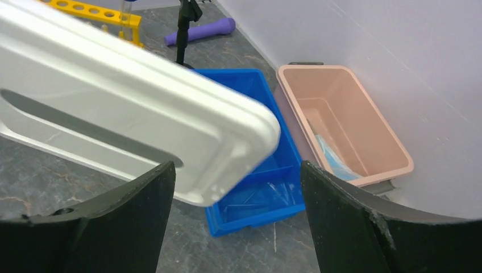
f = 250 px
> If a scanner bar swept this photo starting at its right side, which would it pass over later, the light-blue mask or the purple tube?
the purple tube
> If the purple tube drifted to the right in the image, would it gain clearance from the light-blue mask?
no
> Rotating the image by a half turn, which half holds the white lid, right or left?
right
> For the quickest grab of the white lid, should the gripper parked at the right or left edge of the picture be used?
left
